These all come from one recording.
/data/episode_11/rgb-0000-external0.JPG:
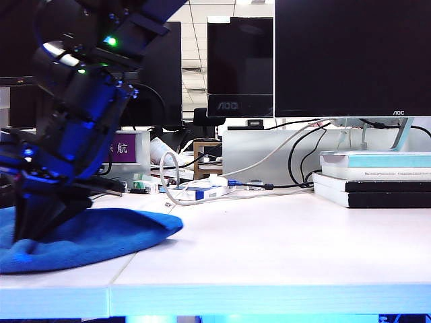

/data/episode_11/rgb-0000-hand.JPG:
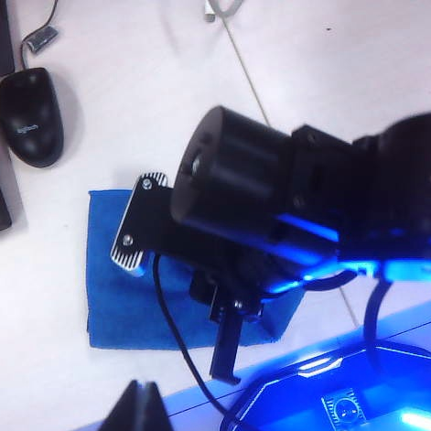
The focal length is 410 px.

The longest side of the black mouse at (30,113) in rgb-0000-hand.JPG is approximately 103 millimeters.
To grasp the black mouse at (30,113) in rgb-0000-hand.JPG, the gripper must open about 60 millimeters.
